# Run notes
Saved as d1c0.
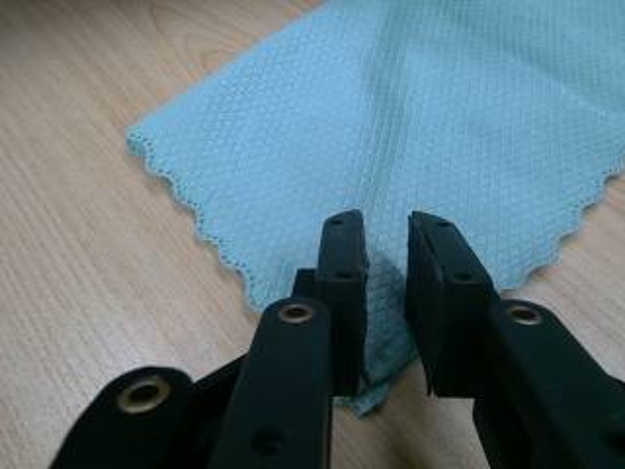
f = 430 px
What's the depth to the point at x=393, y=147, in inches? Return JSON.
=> {"result_in": 4.9}
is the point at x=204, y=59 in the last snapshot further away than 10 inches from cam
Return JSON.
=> {"result": false}
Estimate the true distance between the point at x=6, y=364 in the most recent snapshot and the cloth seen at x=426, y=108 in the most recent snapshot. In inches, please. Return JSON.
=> {"result_in": 5.5}
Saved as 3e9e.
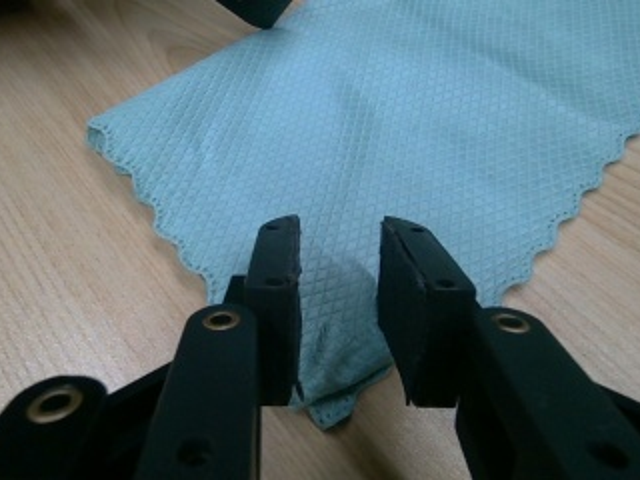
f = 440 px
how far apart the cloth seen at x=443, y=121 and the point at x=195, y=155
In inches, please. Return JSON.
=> {"result_in": 3.2}
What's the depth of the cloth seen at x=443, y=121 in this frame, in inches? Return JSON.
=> {"result_in": 5.7}
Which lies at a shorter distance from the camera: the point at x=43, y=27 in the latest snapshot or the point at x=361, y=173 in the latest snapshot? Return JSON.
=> {"result": "point at x=361, y=173 in the latest snapshot"}
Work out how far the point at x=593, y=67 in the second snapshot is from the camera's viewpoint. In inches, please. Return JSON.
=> {"result_in": 6.2}
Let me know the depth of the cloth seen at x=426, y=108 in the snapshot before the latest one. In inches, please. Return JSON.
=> {"result_in": 5.4}
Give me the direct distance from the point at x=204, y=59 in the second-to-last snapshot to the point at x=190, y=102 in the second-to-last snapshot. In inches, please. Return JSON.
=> {"result_in": 1.3}
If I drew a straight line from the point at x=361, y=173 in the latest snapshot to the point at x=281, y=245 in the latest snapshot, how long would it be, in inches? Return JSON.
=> {"result_in": 2.1}
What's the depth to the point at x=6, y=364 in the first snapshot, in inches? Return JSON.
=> {"result_in": 4.5}
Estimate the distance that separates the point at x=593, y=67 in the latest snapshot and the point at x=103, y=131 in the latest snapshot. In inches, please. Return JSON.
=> {"result_in": 6.7}
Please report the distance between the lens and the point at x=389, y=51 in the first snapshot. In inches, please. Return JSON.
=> {"result_in": 6.1}
